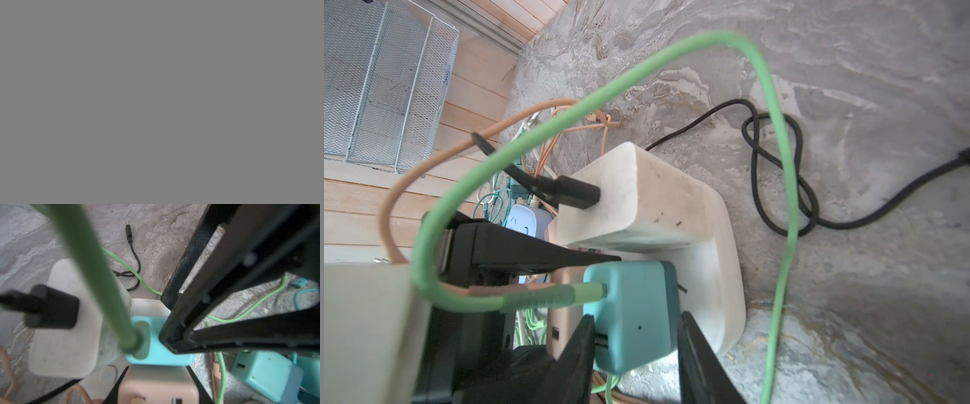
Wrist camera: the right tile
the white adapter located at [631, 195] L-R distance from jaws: 0.1 centimetres to the right
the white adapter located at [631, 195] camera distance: 7.6 centimetres
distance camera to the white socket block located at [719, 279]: 10.8 centimetres
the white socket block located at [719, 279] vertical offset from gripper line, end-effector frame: 0.6 centimetres up
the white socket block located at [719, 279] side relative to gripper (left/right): right
